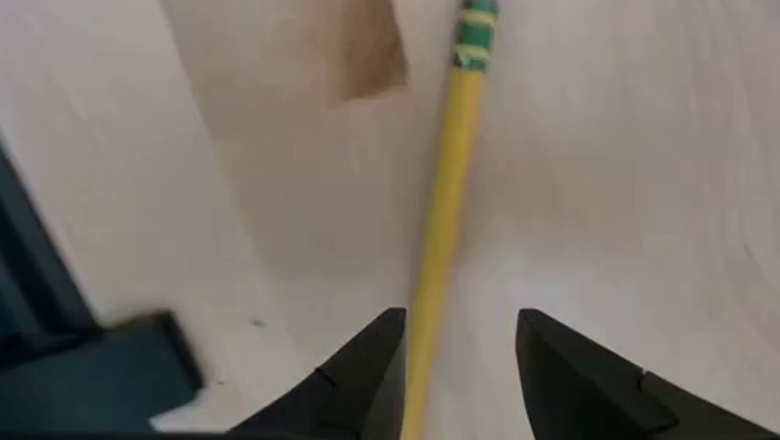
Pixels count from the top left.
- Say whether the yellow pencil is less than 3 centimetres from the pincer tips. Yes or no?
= no
